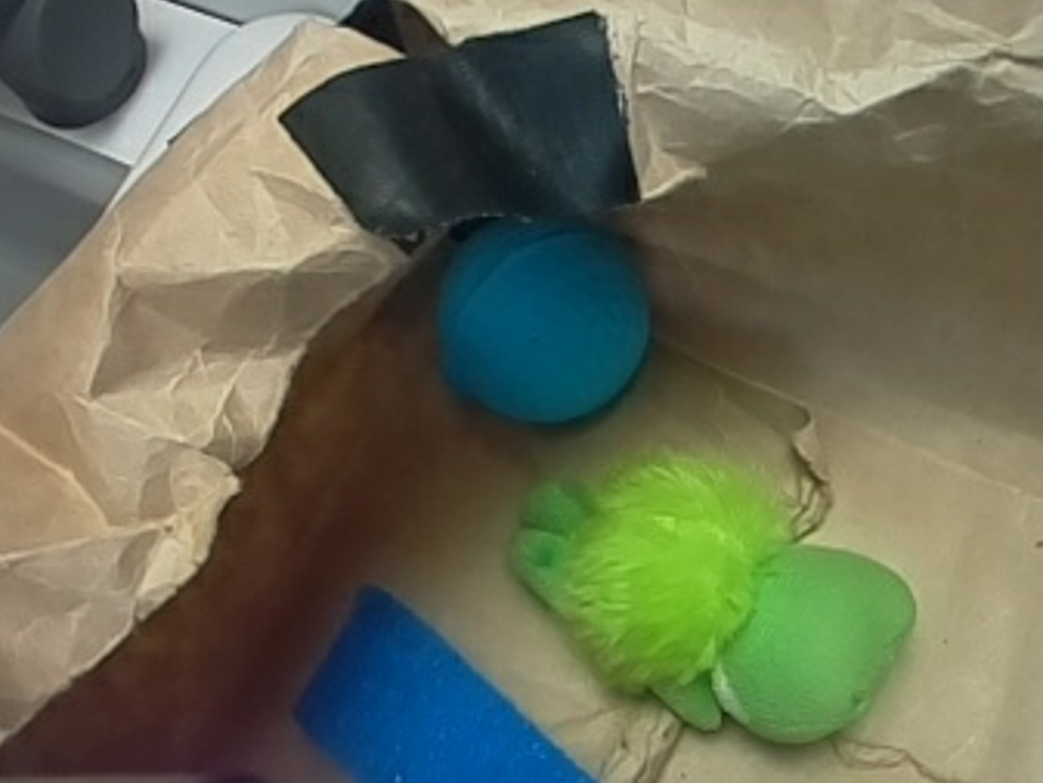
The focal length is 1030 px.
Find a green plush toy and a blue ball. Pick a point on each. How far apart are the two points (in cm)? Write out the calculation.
Green plush toy: pixel (673, 571), depth ≈ 17.4 cm
Blue ball: pixel (543, 323), depth ≈ 19.1 cm
Offset across the image ≈ 5.1 cm
Depth offset = 19.1 − 17.4 = 1.7 cm
Total distance = √(offset across the image² + depth offset²) = √(5.1² + 1.7²) = 5.4 cm
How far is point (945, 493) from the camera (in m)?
0.21
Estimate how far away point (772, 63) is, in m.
0.12
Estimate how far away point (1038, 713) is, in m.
0.20
